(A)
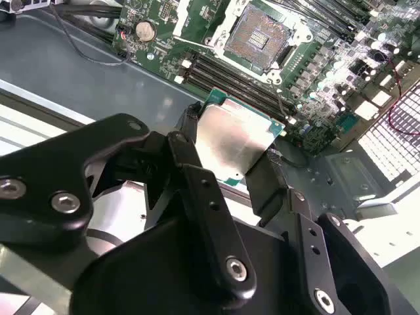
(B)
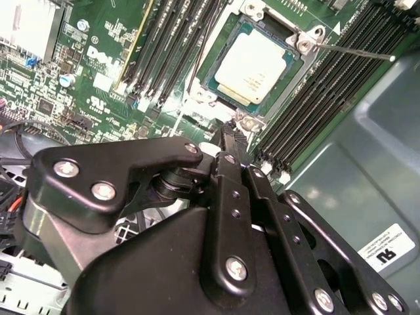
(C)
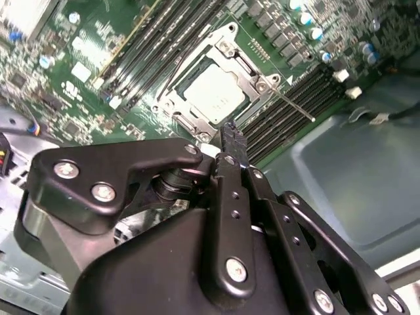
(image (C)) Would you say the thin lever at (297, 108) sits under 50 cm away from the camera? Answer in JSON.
{"estimate": true}

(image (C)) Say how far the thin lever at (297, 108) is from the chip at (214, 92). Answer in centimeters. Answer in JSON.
{"estimate_cm": 7.7}

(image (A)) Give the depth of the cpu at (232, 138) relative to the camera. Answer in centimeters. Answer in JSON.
{"estimate_cm": 14.8}

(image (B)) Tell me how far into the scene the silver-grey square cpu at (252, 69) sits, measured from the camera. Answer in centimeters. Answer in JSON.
{"estimate_cm": 19.1}

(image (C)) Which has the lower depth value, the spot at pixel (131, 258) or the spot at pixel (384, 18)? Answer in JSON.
{"estimate": "spot at pixel (131, 258)"}

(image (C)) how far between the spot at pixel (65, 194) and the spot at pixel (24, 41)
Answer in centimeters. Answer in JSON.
{"estimate_cm": 21.4}

